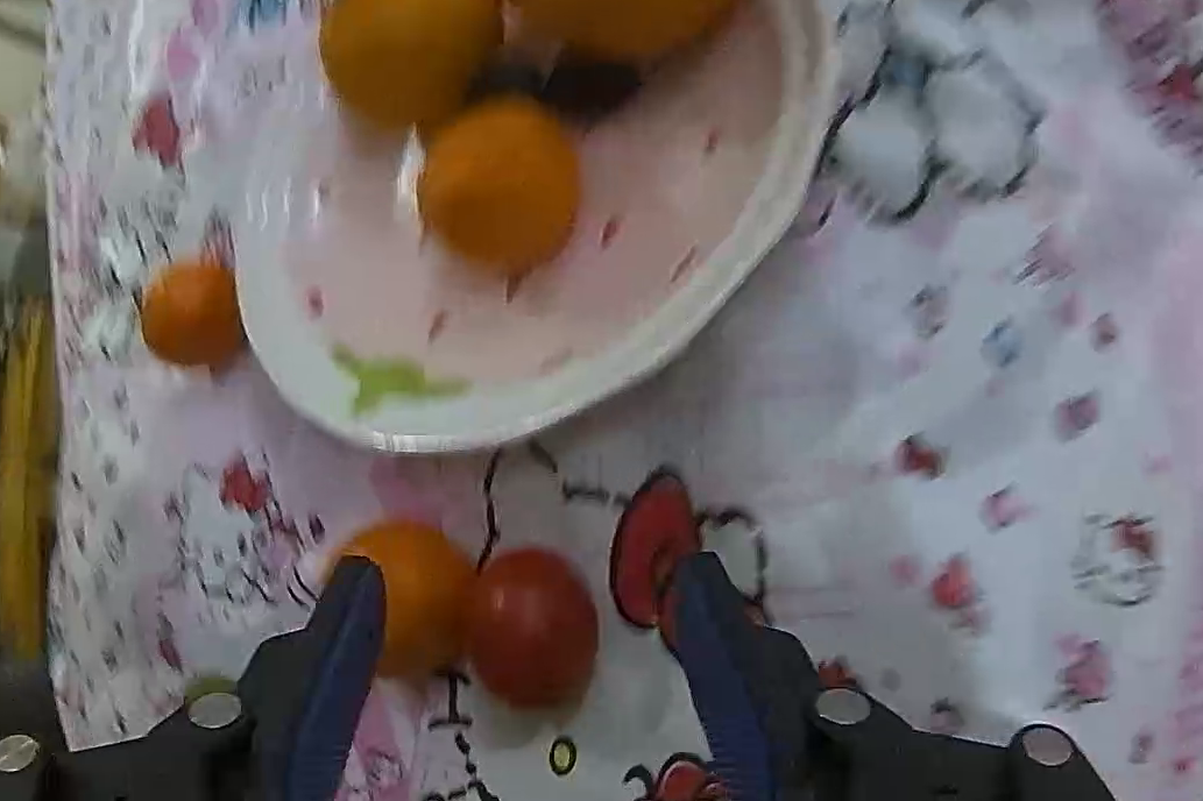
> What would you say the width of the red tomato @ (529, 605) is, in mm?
Roughly 30 mm.
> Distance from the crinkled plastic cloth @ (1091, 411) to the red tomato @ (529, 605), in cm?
I'd say 12.8 cm.
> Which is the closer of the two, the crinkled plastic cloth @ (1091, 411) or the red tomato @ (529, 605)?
Looks like the crinkled plastic cloth.
